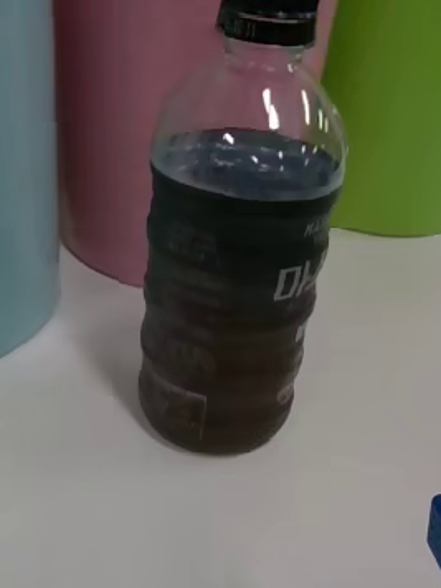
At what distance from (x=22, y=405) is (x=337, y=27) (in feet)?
0.961

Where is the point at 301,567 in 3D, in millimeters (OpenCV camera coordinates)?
(29, 99, 229)

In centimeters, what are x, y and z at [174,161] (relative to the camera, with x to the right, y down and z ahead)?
(-1.5, -4.3, 21.6)

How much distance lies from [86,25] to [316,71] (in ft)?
0.399

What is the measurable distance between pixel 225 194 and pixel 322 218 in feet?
0.125

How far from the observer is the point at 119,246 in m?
0.375

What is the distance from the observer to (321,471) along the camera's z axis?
0.272m

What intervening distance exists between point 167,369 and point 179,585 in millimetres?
80

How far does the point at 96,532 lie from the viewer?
0.772 ft

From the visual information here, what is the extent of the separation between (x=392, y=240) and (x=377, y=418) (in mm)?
194

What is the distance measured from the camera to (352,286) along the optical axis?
408 millimetres

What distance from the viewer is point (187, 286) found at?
23.1 centimetres

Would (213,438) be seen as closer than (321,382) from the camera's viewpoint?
Yes

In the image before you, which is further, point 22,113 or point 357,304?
point 357,304

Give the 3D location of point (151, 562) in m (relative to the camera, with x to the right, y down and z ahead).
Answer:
(-0.025, 0.097, 0.226)

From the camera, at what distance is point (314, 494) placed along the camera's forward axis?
0.260 meters

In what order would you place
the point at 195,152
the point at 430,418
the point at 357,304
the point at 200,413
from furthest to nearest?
the point at 357,304 → the point at 430,418 → the point at 200,413 → the point at 195,152

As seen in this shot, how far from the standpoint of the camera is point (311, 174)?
0.705 ft

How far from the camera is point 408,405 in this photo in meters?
0.315

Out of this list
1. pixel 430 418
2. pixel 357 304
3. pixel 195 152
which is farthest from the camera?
pixel 357 304

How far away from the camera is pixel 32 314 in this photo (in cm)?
32.3

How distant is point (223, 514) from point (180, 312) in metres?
0.081

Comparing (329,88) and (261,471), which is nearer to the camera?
(261,471)
